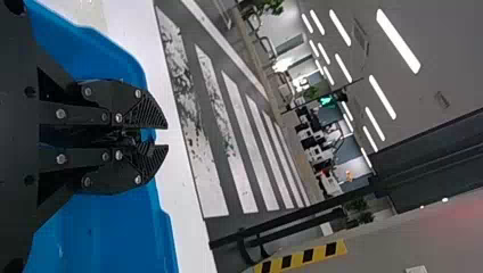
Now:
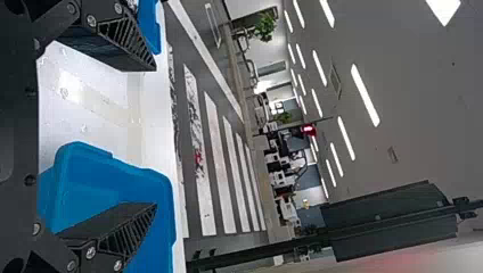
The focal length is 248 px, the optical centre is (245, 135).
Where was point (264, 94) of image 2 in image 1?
[287, 73]
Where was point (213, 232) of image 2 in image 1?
[254, 209]
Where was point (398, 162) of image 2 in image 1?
[449, 106]
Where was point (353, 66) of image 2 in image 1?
[379, 11]
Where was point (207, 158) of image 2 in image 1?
[236, 137]
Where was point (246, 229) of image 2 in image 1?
[289, 205]
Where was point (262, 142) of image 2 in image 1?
[292, 119]
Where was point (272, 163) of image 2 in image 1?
[306, 139]
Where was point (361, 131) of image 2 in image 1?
[399, 83]
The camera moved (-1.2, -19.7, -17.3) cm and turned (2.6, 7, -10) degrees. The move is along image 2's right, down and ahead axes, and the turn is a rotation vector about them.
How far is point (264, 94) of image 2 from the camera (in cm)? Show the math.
Match in image 1: (287, 73)
Lens distortion: small
Without the rotation = (287, 73) rotated by (-2.6, -7, 10) degrees = (265, 91)
Disparity in y = 91 − 94 = -3 px, too small to triangulate
Depth by eye ≈ 839.9 cm
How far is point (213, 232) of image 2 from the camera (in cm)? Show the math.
Match in image 1: (254, 209)
Lens distortion: small
Without the rotation = (254, 209) rotated by (-2.6, -7, 10) degrees = (209, 220)
Disparity in y = 220 − 232 = -12 px
Pixels from centre = 220 − 135 = 85 px
Depth = (focal length × move down − pixels from centre × move ahead) ÷ disparity = (248 × (-19.7) − 85 × (-17.3)) ÷ (-12) = (-4885.6 − (-1470.5)) ÷ (-12) = -3415.1 ÷ (-12) = 284.6 cm
